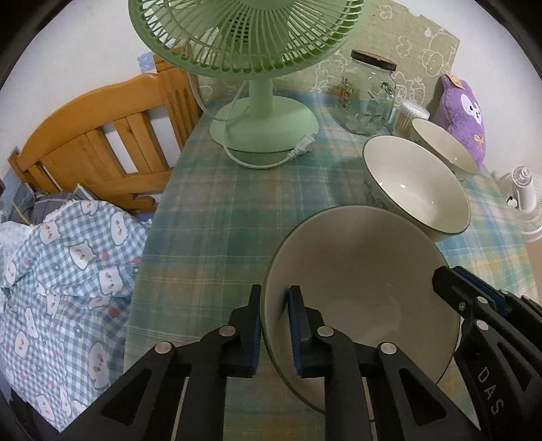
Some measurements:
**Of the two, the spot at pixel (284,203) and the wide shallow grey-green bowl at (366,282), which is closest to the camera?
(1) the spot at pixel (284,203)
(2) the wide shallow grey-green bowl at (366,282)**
2

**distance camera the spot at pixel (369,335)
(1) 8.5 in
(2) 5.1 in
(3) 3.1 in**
2

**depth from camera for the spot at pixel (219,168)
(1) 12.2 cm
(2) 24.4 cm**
2

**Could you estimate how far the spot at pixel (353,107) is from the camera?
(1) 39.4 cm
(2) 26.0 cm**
2

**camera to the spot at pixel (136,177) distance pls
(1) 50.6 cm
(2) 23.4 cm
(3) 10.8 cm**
1

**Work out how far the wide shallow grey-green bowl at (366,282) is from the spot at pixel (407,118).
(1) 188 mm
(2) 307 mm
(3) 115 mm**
2

